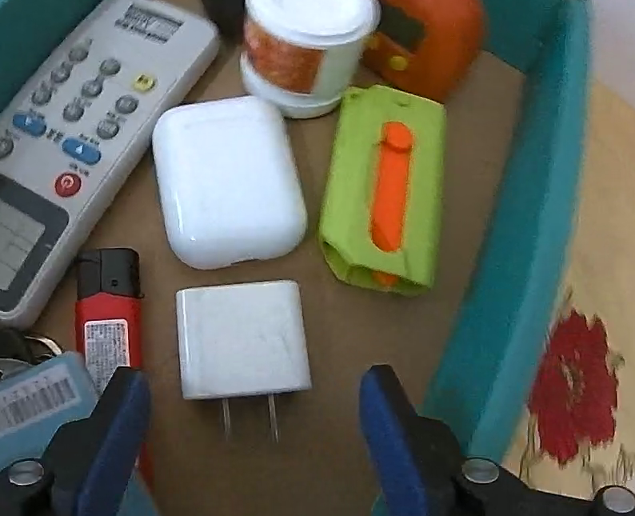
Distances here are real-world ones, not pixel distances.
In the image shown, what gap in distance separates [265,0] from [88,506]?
14.1 cm

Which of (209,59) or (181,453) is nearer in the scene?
(181,453)

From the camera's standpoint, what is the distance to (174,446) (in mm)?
135

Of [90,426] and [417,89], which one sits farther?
[417,89]

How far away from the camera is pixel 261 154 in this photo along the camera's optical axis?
5.77 inches

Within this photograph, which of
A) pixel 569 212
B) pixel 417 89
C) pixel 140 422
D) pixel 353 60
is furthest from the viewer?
pixel 417 89

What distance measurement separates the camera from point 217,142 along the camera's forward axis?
146 mm

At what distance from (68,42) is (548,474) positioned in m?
0.237

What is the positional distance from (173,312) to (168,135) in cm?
5.5

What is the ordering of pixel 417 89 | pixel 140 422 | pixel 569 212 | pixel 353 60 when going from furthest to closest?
pixel 417 89, pixel 353 60, pixel 569 212, pixel 140 422

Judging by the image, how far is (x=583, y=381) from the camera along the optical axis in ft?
0.545

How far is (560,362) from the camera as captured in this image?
167mm

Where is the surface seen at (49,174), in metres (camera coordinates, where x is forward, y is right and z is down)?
(0.138, -0.084, -0.026)

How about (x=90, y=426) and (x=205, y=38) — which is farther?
(x=205, y=38)

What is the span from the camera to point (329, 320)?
0.155 metres

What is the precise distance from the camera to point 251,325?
131 mm

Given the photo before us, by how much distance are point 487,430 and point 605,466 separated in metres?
0.104

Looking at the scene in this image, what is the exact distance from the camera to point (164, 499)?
0.129 meters

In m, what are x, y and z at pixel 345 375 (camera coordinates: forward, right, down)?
(0.150, 0.009, 0.036)

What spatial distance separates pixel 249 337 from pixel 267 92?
3.28 inches

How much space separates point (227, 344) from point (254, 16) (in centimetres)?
9.7

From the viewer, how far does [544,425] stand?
0.519 feet

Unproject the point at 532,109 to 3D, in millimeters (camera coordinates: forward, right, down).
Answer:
(174, 85, -57)
